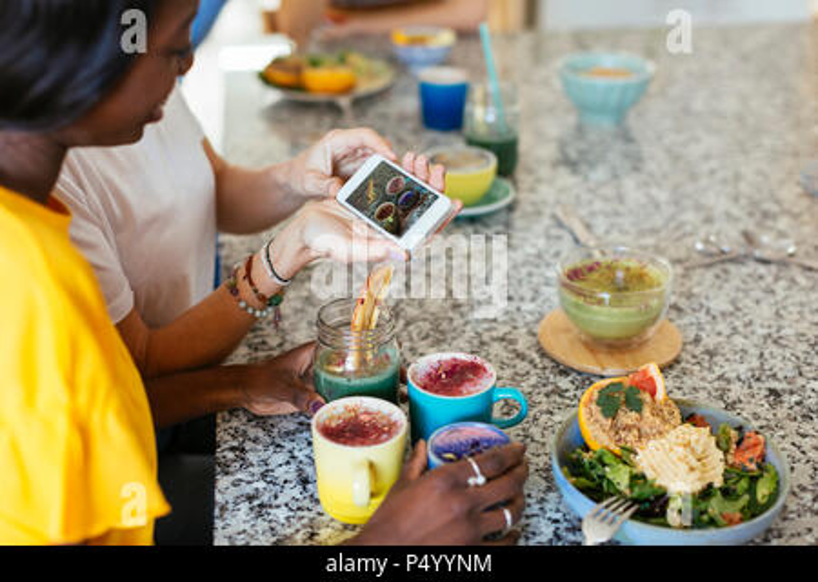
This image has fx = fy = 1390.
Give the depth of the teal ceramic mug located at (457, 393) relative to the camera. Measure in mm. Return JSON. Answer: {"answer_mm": 1317}
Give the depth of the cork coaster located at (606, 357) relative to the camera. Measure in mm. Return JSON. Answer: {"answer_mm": 1513}
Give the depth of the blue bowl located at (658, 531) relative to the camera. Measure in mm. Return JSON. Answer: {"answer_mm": 1193}
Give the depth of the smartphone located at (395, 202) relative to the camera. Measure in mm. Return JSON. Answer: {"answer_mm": 1486}
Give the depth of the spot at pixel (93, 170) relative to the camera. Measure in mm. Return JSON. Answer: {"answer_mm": 1538}
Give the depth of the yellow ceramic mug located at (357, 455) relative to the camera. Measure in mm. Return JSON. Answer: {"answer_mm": 1231}
